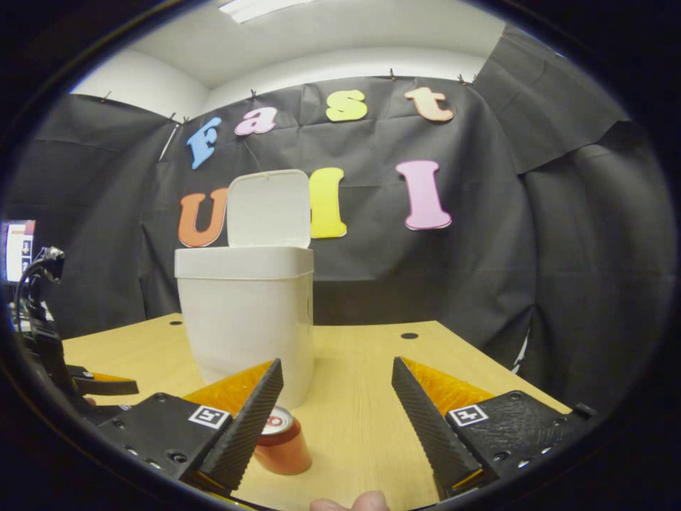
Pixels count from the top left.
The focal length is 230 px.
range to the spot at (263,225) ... 0.47 meters
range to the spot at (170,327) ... 0.63 meters
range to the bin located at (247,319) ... 0.28 meters
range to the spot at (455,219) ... 0.71 meters
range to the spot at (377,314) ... 0.77 meters
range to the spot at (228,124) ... 0.94 meters
